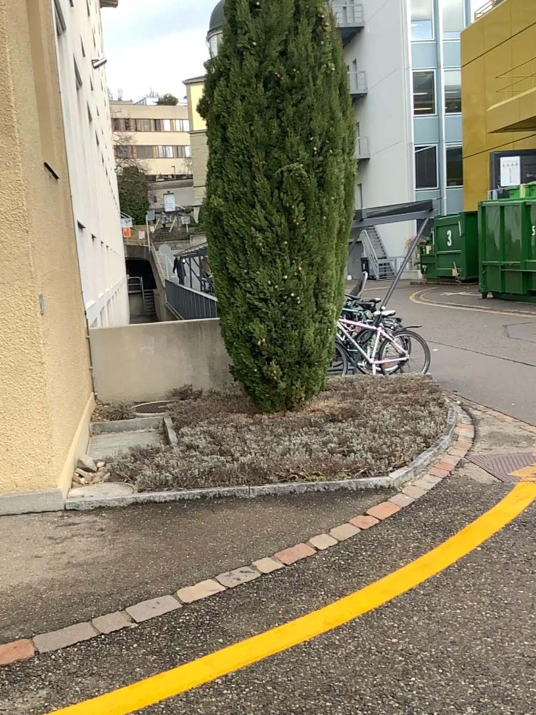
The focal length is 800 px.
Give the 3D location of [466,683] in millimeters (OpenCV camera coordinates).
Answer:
(709, 1161, 2844)

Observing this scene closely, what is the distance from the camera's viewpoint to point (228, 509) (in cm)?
476

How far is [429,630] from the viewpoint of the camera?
324 centimetres

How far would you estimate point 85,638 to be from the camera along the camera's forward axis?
3228 millimetres

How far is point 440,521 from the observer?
4465mm

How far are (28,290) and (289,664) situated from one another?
2738mm

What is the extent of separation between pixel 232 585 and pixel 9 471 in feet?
5.76

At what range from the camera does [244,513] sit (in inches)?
185

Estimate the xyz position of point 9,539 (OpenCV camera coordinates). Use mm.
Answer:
(-1405, 993, 4296)

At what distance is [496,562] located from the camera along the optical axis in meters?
3.88

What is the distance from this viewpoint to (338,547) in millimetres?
4165

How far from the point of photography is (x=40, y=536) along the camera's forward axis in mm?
4360

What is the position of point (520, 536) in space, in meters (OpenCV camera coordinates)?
(1.31, 0.93, 4.19)

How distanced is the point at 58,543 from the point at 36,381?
40.7 inches

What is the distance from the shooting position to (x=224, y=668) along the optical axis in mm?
2957
